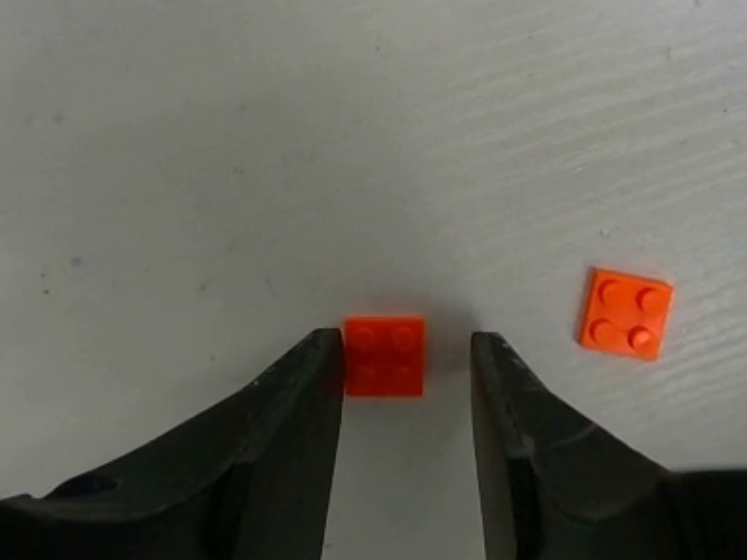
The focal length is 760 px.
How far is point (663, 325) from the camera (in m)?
0.154
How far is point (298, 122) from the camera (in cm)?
14.9
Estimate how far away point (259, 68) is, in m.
0.148
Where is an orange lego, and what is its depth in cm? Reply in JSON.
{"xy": [628, 308], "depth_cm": 15.3}
